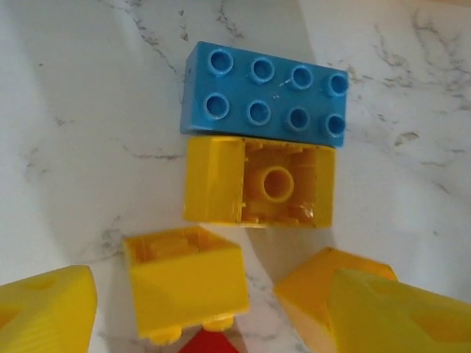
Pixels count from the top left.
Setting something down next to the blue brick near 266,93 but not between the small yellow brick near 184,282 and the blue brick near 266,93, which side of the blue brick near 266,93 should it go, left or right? Right
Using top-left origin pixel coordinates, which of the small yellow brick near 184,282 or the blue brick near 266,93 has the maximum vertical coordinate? The small yellow brick
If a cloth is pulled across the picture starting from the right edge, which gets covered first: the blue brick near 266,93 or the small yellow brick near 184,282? The blue brick
